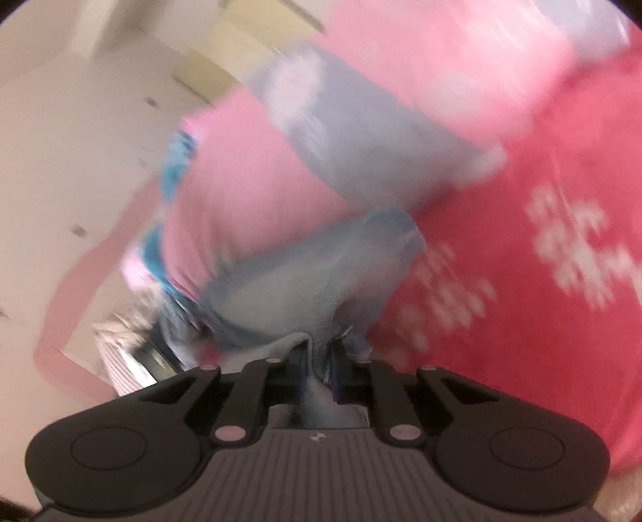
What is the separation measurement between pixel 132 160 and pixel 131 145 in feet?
0.43

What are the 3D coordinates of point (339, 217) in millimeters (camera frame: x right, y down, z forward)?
(27, -68, 377)

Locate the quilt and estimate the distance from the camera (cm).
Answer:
(249, 169), 41.1 cm

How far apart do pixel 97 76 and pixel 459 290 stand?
260.1cm

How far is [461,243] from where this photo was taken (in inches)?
9.94

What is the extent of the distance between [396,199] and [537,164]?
175 mm

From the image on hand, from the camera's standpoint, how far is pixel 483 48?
0.21m

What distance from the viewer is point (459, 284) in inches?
8.95

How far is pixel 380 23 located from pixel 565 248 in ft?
1.05

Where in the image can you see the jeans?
(313, 281)

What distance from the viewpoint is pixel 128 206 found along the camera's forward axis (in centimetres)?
132.7

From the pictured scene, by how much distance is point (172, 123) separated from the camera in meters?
1.73

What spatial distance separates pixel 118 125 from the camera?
1.44m

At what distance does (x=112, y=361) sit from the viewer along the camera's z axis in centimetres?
70.9

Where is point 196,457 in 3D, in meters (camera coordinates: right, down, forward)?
(-0.023, 0.036, 0.046)

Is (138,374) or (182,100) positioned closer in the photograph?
(138,374)

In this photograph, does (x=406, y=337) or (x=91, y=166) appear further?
(x=91, y=166)

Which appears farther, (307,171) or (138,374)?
(138,374)

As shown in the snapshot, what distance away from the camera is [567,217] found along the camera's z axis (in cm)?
16.4
